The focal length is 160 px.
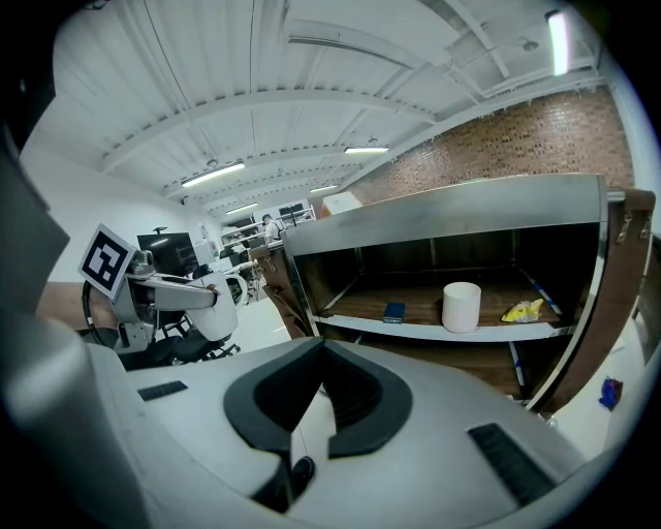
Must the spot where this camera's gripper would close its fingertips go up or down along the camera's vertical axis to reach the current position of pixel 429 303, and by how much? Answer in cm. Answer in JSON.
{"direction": "down", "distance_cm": 6.7}

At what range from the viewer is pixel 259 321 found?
2.083 m

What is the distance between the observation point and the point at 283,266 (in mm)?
510

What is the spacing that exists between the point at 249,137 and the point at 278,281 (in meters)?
2.875

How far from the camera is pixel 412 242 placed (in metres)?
0.649

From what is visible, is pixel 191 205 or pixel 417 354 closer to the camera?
pixel 417 354

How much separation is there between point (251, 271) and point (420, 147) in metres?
5.174

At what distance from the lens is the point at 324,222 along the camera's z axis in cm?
34.3

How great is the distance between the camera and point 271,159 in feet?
9.410

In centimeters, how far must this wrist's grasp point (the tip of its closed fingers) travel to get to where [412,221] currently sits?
23.8

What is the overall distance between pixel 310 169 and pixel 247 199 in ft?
7.243

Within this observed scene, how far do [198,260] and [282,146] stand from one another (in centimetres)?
284.1

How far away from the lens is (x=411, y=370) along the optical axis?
0.062 metres

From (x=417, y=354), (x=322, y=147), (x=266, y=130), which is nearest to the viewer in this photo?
(x=417, y=354)

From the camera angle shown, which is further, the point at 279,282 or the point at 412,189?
the point at 412,189

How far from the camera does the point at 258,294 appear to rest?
10.466ft

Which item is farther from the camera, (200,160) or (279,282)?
(200,160)

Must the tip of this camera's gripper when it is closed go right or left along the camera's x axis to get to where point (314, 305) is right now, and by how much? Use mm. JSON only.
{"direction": "left", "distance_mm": 40}

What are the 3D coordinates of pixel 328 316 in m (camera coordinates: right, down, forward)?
(0.003, 0.179, 0.509)

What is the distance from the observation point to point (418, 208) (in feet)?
0.752

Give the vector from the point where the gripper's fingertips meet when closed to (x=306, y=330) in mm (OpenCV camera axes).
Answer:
(-81, 215, 490)

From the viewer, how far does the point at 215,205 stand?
158.59 inches

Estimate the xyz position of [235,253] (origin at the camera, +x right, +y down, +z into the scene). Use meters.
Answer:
(-2.202, -0.237, 3.414)

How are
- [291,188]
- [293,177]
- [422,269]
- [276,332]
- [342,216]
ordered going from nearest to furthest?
1. [342,216]
2. [422,269]
3. [276,332]
4. [293,177]
5. [291,188]

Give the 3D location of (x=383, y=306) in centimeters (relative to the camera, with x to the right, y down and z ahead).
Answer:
(18.0, 13.9, 48.1)

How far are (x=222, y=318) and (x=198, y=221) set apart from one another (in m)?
4.798

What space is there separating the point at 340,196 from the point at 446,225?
278mm
